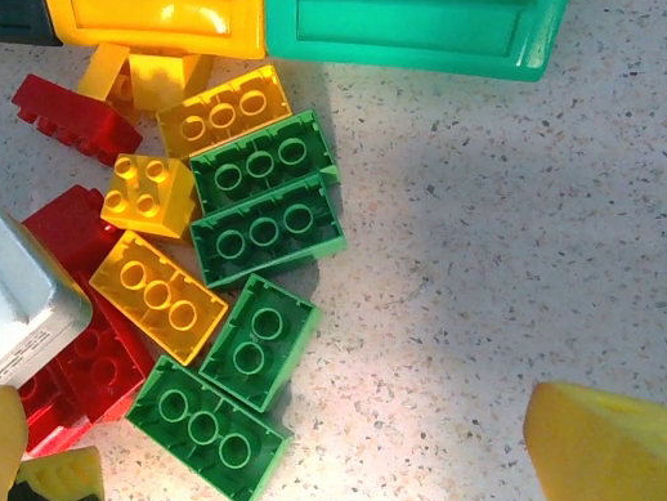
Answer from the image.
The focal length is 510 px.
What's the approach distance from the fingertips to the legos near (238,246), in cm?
Approximately 13 centimetres.

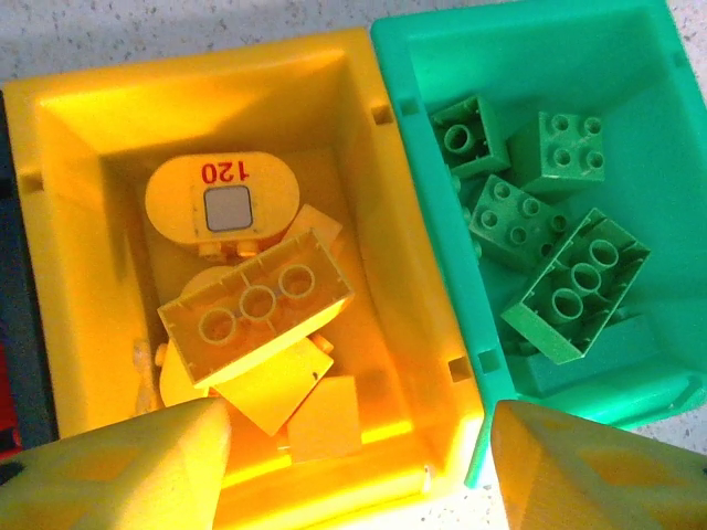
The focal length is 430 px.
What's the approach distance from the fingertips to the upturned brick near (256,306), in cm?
Approximately 6 centimetres.

